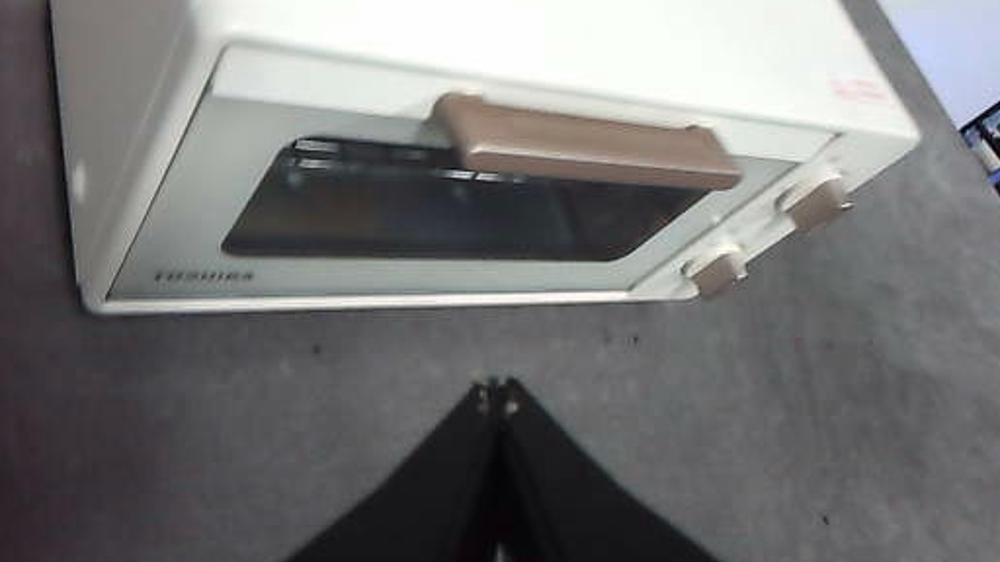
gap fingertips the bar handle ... 8 in.
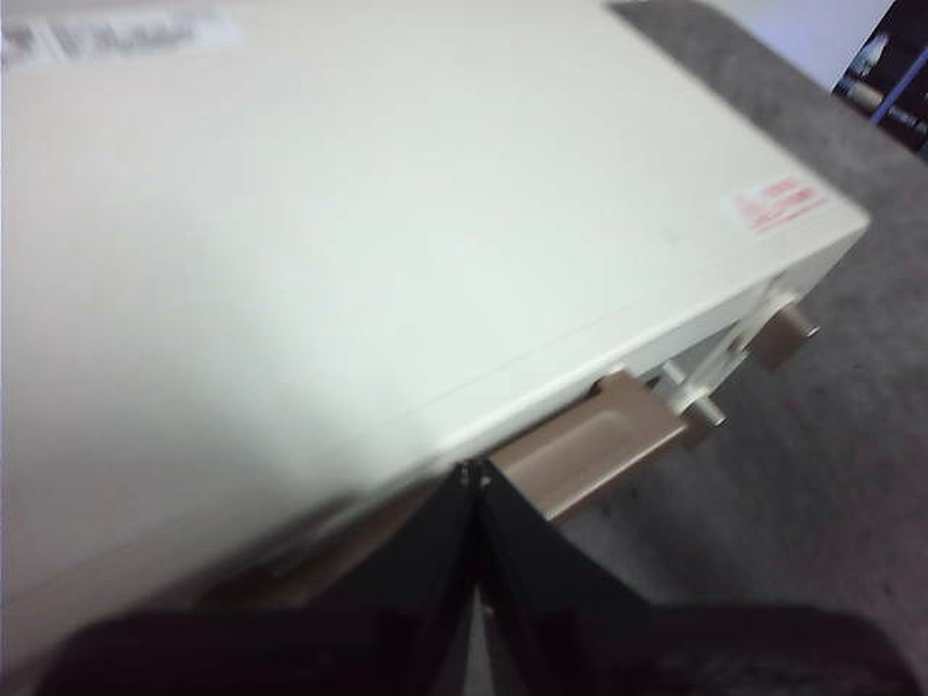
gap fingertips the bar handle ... 3 in.
